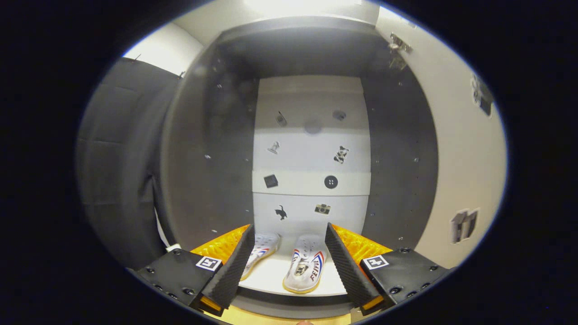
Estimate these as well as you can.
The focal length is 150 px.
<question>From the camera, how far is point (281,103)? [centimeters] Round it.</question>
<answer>Somewhere near 42 centimetres.</answer>
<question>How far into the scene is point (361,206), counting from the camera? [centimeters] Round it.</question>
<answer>37 centimetres.</answer>
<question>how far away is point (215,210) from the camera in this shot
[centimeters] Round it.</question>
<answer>It's about 24 centimetres away.</answer>
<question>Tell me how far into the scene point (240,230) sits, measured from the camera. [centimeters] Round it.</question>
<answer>It's roughly 13 centimetres from the lens.</answer>
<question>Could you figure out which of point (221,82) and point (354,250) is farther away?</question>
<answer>It's point (221,82).</answer>
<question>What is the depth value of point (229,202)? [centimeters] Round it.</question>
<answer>29 centimetres from the camera.</answer>
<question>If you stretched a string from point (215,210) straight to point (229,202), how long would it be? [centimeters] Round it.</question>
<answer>About 5 centimetres apart.</answer>
